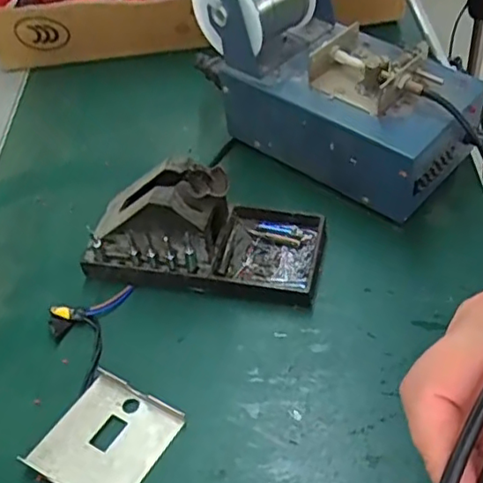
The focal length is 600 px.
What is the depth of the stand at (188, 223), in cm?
41.6
